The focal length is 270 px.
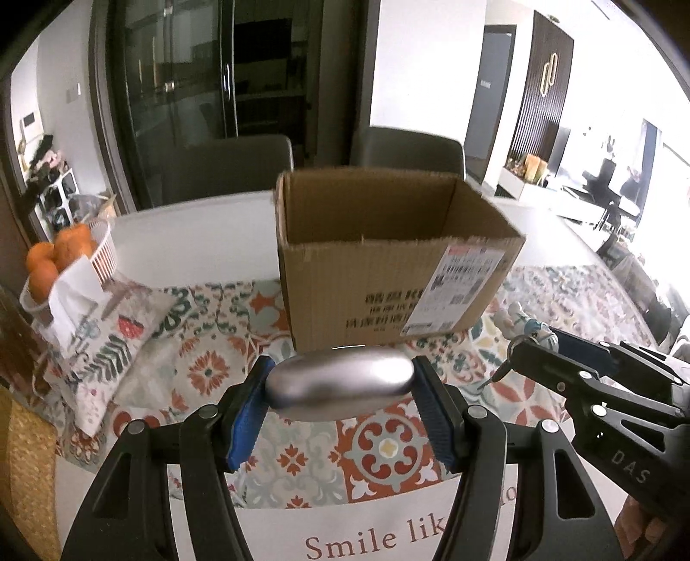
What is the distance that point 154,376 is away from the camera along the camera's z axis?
25.4cm

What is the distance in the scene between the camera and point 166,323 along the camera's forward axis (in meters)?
0.31

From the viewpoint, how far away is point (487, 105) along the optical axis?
8.038ft

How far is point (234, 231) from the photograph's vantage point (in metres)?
0.46

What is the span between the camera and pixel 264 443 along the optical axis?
8.76 inches

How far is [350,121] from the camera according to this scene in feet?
4.36

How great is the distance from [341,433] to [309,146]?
64.51 inches

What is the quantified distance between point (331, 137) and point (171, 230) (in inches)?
50.49

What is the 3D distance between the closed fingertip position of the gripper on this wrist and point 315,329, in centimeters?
12.6

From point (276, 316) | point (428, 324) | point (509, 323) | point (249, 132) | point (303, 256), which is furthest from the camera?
point (249, 132)

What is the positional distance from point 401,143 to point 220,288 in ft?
2.21

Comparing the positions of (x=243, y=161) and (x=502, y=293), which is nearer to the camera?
(x=502, y=293)

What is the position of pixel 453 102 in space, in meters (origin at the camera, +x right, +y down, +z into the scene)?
(0.623, -1.068, 1.106)

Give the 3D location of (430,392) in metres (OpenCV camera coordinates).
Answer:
(0.032, 0.036, 0.089)

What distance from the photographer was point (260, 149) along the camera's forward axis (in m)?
0.56

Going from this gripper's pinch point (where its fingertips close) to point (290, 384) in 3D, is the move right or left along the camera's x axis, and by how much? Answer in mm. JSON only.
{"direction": "left", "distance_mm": 18}

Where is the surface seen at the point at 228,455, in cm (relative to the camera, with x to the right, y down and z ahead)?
(-3.2, 4.6, 6.0)

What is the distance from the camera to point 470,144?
3007 mm

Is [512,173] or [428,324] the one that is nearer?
[428,324]

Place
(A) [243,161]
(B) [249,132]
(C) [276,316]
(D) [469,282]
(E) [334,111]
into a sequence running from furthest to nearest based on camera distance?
(B) [249,132] → (E) [334,111] → (A) [243,161] → (C) [276,316] → (D) [469,282]

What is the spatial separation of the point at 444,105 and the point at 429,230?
1.29 meters

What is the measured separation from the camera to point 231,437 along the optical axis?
66 millimetres

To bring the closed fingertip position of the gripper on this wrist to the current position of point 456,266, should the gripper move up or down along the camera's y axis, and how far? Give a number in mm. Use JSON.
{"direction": "up", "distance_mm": 59}

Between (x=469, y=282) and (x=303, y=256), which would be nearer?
(x=303, y=256)

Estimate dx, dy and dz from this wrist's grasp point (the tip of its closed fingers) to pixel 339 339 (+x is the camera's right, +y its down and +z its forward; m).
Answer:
(-0.002, 0.014, 0.147)

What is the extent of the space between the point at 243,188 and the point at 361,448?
60.7 centimetres

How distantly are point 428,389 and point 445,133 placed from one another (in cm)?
161.4
